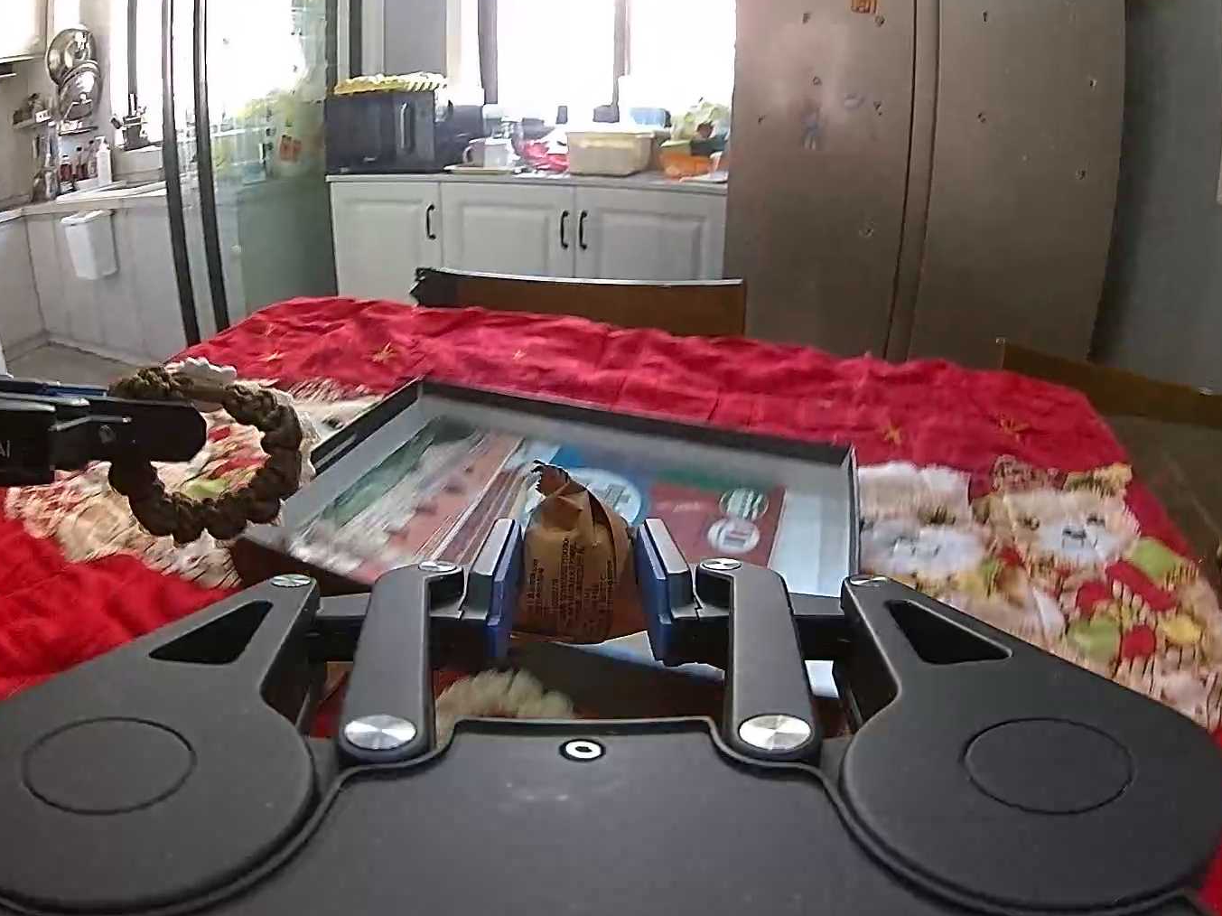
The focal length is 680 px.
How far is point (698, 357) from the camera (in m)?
0.63
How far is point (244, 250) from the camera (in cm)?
199.0
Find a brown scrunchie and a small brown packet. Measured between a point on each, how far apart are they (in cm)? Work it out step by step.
Brown scrunchie: at (165, 511), depth ≈ 18.2 cm
Small brown packet: at (582, 596), depth ≈ 13.0 cm
Offset across the image ≈ 13.2 cm
Depth offset = 18.2 - 13.0 = 5.2 cm
Straight-line distance = sqrt(offset across the image^2 + depth offset^2) = sqrt(13.2^2 + 5.2^2) = 14.2 cm
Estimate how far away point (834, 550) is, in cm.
35.6
